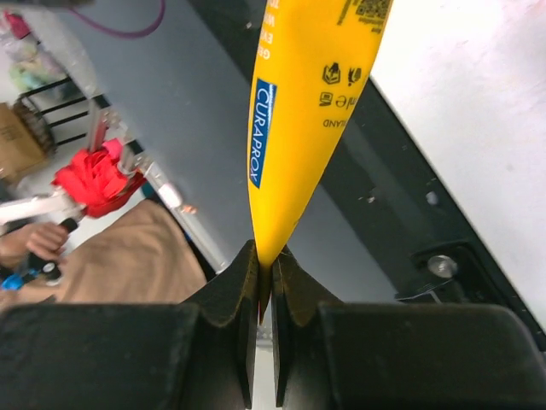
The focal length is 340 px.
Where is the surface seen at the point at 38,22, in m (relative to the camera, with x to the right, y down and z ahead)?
(-0.517, -0.402, 0.738)

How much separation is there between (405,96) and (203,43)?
0.909 ft

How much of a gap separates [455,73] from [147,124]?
553mm

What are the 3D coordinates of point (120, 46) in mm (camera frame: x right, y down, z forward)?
(-261, -272, 576)

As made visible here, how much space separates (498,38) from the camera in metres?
0.243

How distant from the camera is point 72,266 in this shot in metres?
0.829

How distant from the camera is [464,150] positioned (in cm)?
29.8

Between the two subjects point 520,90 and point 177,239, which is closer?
point 520,90

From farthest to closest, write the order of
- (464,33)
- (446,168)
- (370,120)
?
(370,120)
(446,168)
(464,33)

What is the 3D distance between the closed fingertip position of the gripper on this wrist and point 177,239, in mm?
872

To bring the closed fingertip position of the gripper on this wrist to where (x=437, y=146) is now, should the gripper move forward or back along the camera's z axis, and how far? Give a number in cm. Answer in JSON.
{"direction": "forward", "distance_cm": 16.3}

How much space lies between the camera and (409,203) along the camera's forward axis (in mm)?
362

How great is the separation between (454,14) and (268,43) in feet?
0.793

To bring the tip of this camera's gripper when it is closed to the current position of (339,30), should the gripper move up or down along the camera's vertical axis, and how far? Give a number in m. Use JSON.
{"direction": "up", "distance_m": 0.060}

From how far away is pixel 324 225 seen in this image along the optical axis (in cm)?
47.1

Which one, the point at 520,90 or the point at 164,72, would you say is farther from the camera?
the point at 164,72

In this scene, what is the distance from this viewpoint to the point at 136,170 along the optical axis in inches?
31.86

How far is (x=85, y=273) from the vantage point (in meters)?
0.833

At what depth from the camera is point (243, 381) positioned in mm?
68

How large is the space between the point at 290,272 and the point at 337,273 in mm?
426

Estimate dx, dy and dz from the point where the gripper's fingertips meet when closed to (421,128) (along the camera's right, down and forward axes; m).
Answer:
(0.144, -0.089, 0.164)

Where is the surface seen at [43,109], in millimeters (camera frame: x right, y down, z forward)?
(-1273, -526, 1860)

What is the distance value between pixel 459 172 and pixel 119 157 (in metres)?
0.732

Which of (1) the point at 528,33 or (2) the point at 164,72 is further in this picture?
(2) the point at 164,72

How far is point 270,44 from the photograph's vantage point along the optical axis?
0.085 meters

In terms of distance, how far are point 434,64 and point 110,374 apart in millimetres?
320

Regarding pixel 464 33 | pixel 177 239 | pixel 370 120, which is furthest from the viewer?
pixel 177 239
